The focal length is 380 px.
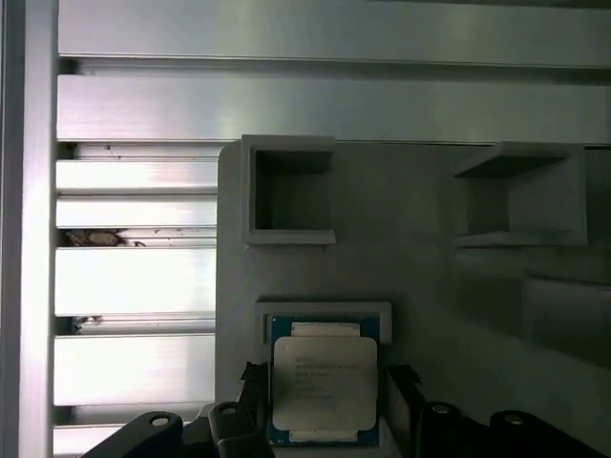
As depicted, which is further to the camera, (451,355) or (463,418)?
(451,355)

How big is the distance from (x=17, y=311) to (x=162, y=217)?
0.08m

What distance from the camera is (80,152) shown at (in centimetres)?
17.4

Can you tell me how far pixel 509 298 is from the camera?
175 millimetres

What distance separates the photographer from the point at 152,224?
0.569 ft

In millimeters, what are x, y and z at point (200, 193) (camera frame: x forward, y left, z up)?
(175, 48, 19)

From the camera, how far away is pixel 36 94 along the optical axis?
17.1 centimetres

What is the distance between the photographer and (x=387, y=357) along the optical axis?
16.9 centimetres

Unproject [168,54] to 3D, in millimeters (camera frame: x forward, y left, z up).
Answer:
(176, 64, 84)

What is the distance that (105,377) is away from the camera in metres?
0.17

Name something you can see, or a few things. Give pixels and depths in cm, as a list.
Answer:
- cpu (324, 383): 15.4 cm

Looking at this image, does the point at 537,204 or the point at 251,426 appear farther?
the point at 537,204

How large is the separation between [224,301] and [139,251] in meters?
0.05

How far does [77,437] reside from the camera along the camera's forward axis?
6.62 inches

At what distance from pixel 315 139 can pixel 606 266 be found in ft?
0.51

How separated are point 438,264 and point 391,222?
2.9 cm

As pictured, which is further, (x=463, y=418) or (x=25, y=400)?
(x=25, y=400)

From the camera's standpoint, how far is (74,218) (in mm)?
171
